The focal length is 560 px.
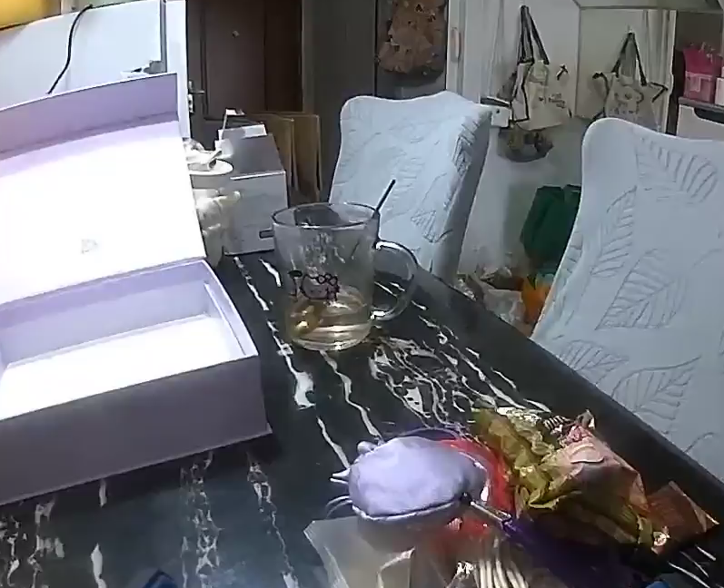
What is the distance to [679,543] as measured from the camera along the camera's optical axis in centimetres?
24.1

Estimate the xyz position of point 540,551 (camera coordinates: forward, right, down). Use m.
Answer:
(0.193, 0.070, 0.099)

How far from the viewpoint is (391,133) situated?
1.02 meters

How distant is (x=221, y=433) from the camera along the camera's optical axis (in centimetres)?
34.0

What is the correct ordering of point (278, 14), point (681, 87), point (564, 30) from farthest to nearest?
point (278, 14) → point (681, 87) → point (564, 30)

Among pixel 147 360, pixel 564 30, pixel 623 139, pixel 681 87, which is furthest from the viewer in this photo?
pixel 681 87

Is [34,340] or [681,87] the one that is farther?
[681,87]

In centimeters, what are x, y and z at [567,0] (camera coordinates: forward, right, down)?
(211.8, 85.3, -135.4)

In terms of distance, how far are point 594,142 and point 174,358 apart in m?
0.59

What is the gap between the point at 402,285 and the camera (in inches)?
24.07

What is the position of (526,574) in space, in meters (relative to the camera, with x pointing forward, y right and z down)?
(0.197, 0.067, 0.112)

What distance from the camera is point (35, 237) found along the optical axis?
493mm

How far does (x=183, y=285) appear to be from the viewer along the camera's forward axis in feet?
1.70

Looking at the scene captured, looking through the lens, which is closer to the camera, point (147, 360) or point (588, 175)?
point (147, 360)

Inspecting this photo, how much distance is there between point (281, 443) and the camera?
0.34m

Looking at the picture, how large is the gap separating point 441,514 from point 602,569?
79 millimetres

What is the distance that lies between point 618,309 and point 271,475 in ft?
1.65

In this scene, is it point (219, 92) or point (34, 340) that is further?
point (219, 92)

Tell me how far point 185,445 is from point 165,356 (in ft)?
0.47

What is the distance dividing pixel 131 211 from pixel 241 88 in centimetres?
367.6

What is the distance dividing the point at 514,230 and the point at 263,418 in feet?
7.33

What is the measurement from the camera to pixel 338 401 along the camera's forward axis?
391 millimetres

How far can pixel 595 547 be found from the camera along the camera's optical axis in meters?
0.21
